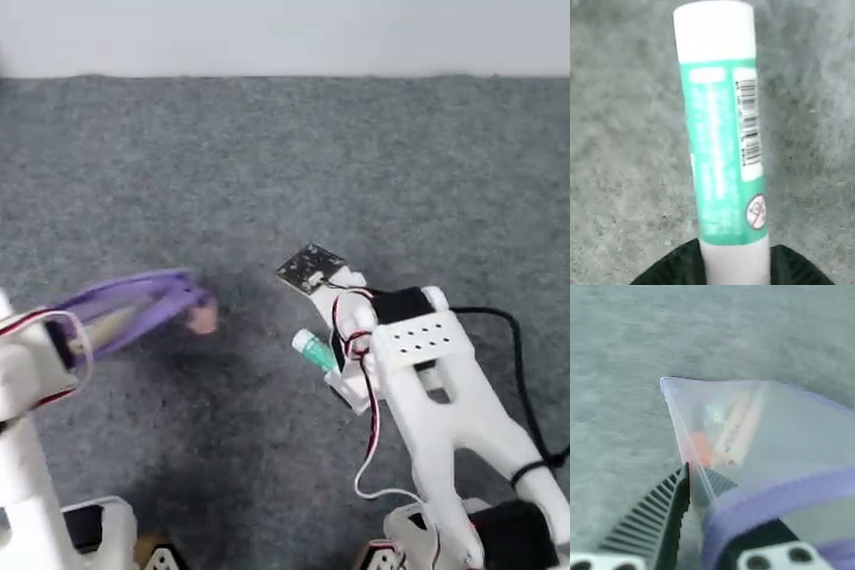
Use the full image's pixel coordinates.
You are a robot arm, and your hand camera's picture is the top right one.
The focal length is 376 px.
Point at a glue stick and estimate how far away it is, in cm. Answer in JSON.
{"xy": [725, 134], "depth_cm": 10.6}
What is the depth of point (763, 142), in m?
0.145
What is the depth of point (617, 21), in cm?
12.7
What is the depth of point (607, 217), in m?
0.157
